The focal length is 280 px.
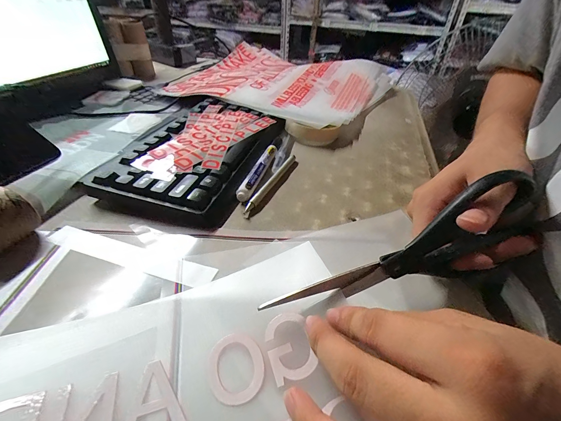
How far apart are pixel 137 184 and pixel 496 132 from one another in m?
0.322

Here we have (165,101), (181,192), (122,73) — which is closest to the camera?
(181,192)

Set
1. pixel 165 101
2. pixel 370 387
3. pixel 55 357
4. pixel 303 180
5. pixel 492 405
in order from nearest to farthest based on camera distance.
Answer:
1. pixel 492 405
2. pixel 370 387
3. pixel 55 357
4. pixel 303 180
5. pixel 165 101

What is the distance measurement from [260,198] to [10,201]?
0.669 feet

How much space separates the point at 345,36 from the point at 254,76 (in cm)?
212.7

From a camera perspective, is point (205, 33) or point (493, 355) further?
point (205, 33)

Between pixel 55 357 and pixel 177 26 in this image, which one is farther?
pixel 177 26

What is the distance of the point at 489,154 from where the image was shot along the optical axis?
202mm

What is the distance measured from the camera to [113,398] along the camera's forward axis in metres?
0.146

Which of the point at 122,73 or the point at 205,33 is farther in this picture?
the point at 205,33

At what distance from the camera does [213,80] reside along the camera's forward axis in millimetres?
542

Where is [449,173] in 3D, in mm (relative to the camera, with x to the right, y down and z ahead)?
(129, -28, 210)

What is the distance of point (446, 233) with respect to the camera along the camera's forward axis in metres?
0.176

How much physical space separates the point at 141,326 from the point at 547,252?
0.903ft

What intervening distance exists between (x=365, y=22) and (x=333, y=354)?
102.75 inches

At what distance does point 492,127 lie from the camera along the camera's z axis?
0.242 meters

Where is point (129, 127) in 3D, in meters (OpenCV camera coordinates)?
(-0.212, -0.116, 0.387)

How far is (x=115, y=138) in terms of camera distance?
0.361m

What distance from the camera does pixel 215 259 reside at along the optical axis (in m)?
0.230

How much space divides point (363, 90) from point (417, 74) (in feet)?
6.518

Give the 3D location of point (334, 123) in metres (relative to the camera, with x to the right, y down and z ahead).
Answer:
(0.080, -0.130, 0.413)

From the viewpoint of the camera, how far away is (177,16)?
84.84 inches

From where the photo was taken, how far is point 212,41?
2431mm
